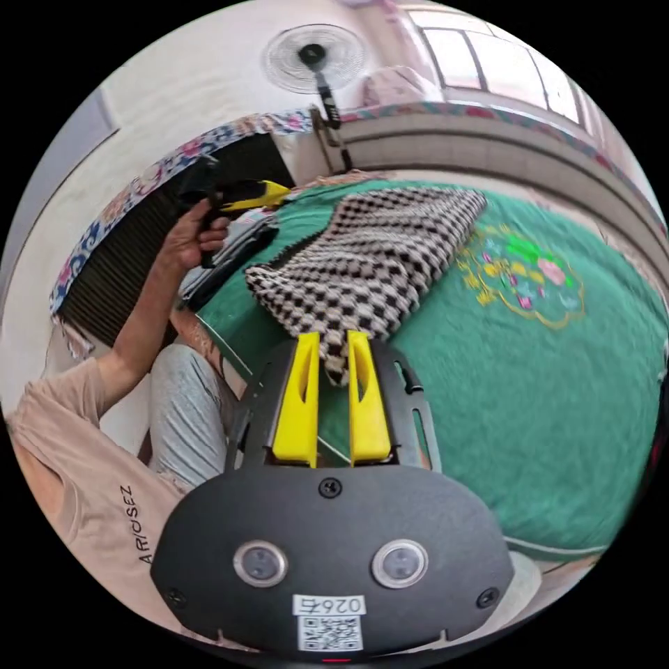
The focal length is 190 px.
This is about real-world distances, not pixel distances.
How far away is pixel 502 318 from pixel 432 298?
0.387 ft

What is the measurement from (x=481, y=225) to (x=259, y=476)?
577 millimetres

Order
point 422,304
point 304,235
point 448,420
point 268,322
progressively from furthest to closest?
1. point 304,235
2. point 268,322
3. point 422,304
4. point 448,420

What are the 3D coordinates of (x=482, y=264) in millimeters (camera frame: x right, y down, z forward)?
(282, -142, 285)

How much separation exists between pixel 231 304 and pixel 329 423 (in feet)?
1.453

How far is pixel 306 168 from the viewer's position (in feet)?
4.125

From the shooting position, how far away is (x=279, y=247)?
0.638m

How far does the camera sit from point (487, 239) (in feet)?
1.018

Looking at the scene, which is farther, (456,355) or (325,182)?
(325,182)

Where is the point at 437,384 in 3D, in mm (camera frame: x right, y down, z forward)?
(136, 57, 225)

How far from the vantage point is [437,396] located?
0.218 m

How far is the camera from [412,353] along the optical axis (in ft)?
0.843

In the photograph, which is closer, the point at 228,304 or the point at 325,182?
the point at 228,304

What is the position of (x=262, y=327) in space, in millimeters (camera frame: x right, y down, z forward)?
(-154, -27, 406)

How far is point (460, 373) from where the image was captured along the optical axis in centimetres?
22.0

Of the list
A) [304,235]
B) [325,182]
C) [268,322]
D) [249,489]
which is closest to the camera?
[249,489]

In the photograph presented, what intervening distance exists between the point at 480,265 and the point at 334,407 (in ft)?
1.182

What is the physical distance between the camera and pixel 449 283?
11.44 inches

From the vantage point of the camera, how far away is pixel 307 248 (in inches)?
17.93

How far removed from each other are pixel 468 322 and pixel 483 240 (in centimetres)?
23.5

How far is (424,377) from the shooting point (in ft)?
0.774

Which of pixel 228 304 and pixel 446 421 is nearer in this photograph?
pixel 446 421

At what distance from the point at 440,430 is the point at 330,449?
0.481ft
